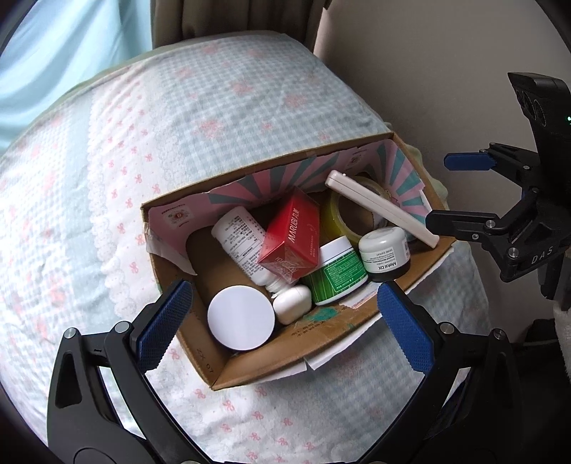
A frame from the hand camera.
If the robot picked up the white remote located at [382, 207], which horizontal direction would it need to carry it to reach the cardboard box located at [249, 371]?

Left.

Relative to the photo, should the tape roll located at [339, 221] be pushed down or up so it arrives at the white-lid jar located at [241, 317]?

Down.

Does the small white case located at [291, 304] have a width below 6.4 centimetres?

Yes.

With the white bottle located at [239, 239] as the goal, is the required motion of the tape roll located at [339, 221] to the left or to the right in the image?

Left.

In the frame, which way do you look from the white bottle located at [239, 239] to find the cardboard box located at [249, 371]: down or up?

Down.

